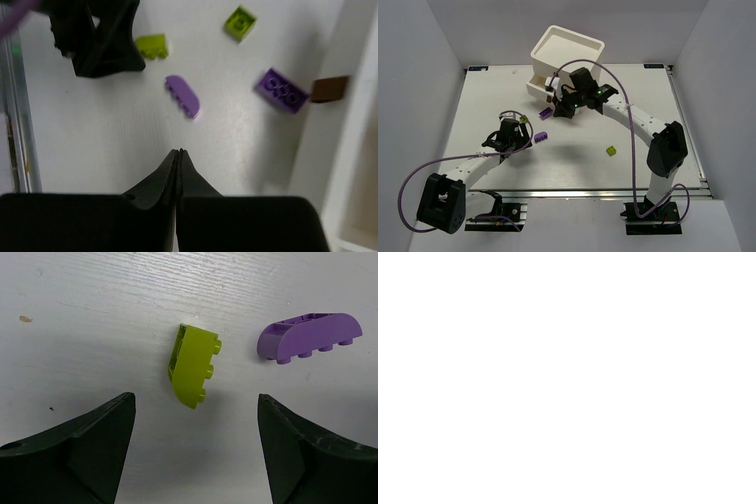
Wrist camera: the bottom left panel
Is the pointing axis of your fingers within 0.04 m of the purple curved lego near (x=309, y=336)?
A: No B: Yes
A
From the camera, how far is the lime sloped lego near (x=193, y=365)?
A: 0.155 m B: 0.232 m C: 0.348 m D: 0.104 m
A
How far ahead, along the approach direction, is the purple curved lego near (x=309, y=336) from the gripper fingers?
A: 0.041 m B: 0.024 m
A
